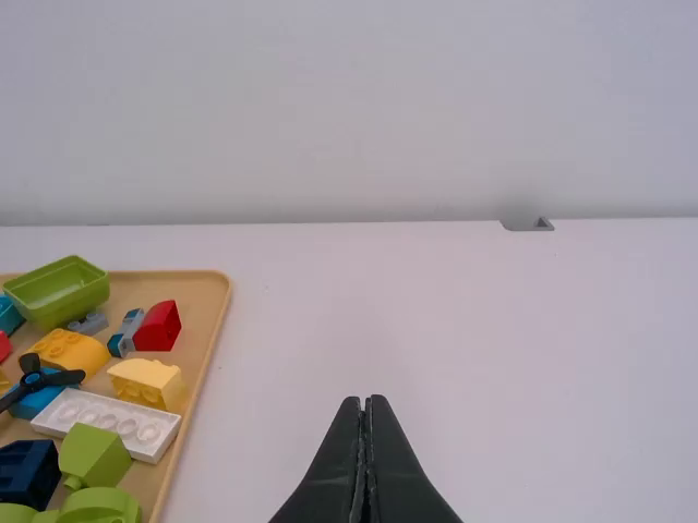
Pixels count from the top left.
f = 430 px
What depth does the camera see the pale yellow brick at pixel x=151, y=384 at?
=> roughly 29.4 centimetres
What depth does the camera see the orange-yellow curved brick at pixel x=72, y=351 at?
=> roughly 33.4 centimetres
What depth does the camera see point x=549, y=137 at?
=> roughly 54.5 centimetres
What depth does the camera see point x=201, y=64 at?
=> roughly 48.4 centimetres
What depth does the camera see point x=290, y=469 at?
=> roughly 27.8 centimetres
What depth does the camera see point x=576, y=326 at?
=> roughly 39.3 centimetres
